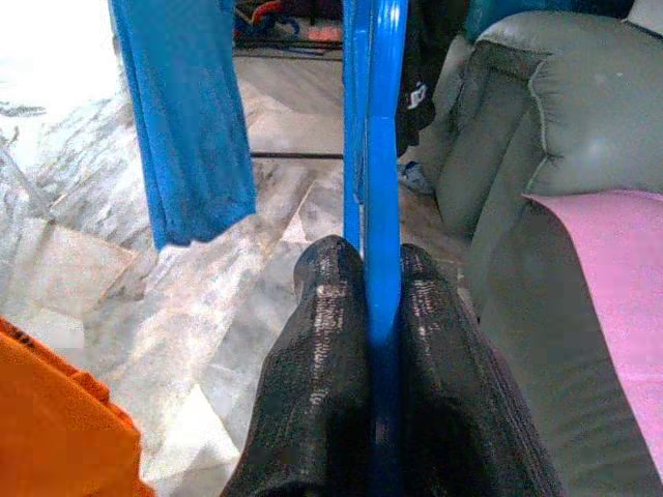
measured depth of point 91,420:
32.5 centimetres
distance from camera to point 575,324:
52.7 centimetres
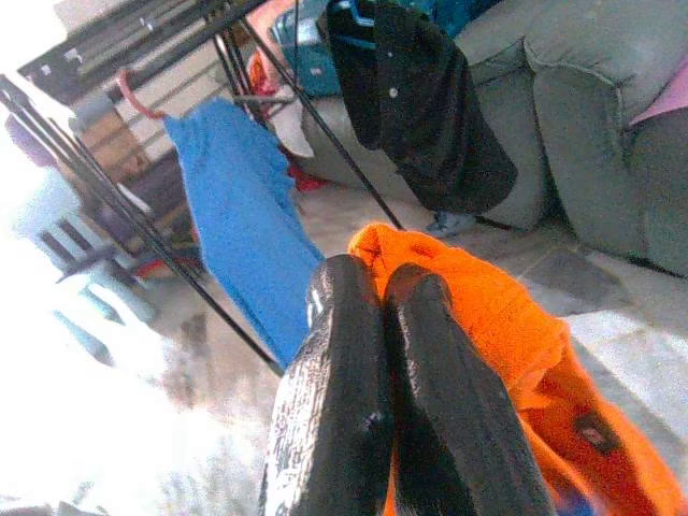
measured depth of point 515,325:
9.8 centimetres
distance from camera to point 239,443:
106.6 centimetres
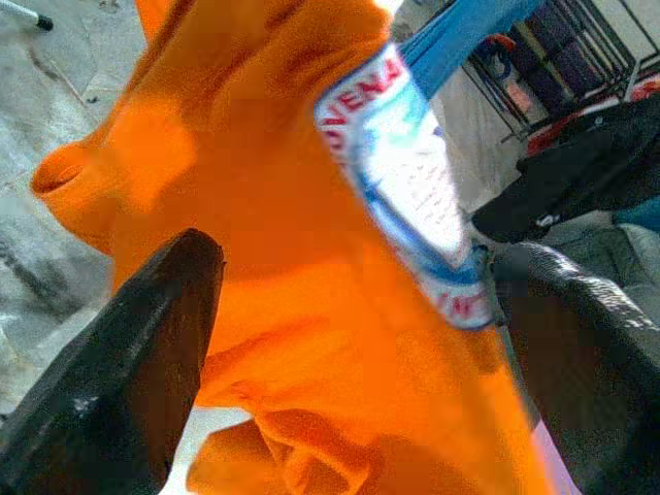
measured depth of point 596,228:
95.4 centimetres
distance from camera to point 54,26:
91.5 centimetres
